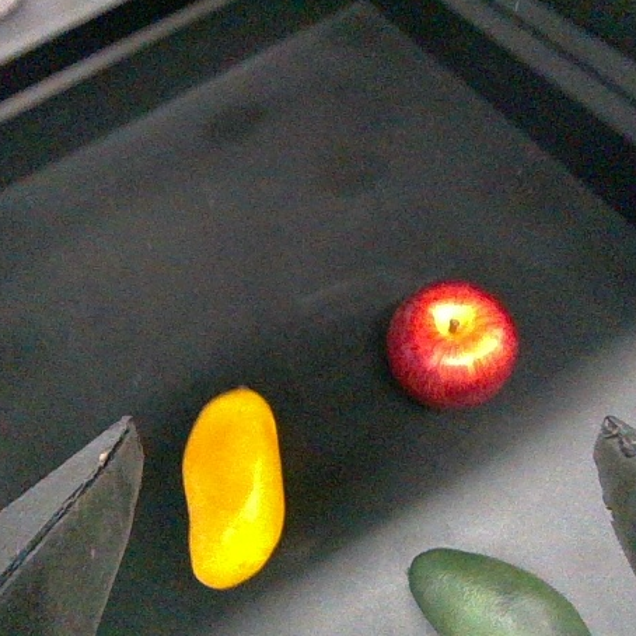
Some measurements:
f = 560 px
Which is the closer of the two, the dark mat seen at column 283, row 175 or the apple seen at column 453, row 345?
apple
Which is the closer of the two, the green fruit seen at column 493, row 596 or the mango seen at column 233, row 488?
green fruit
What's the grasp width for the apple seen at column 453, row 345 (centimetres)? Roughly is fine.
8
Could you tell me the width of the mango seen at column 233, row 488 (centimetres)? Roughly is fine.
6
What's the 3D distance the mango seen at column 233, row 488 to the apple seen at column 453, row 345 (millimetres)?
156
